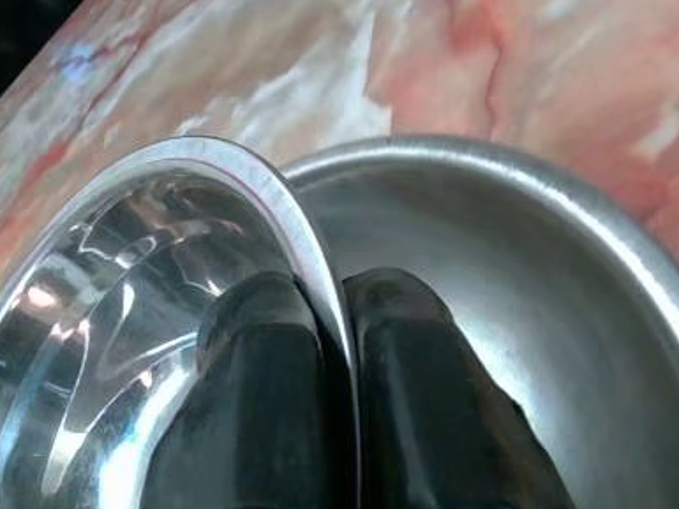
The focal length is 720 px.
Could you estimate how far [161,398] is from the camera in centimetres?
16.4

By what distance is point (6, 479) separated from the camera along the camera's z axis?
0.550ft

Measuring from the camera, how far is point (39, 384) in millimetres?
172

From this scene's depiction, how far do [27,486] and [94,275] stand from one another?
5.7 centimetres

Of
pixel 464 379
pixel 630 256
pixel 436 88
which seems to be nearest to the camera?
pixel 464 379

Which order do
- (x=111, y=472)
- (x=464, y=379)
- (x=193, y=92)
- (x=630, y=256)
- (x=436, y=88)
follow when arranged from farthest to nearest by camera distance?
1. (x=193, y=92)
2. (x=436, y=88)
3. (x=111, y=472)
4. (x=630, y=256)
5. (x=464, y=379)

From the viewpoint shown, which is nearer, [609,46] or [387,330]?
[387,330]

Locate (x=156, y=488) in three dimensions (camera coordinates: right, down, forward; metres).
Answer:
(-0.017, 0.022, 0.063)

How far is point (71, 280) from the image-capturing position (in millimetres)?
165

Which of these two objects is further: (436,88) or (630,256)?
(436,88)

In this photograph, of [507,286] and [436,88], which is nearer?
[507,286]

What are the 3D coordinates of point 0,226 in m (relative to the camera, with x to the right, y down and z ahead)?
(-0.235, -0.020, 0.472)

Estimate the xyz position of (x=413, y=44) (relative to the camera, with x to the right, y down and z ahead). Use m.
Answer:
(0.025, -0.072, 0.254)

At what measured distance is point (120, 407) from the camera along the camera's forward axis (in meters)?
0.17

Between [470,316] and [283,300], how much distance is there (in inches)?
2.87

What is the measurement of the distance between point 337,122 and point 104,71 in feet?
1.04

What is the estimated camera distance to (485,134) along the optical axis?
0.20m

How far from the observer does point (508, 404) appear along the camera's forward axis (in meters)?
0.08

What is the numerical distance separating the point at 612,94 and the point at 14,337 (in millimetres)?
159

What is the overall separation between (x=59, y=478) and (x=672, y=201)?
153 millimetres

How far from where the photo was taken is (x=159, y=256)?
15.6cm

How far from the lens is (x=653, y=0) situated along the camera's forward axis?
0.639 ft

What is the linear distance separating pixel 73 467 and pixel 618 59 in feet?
0.56
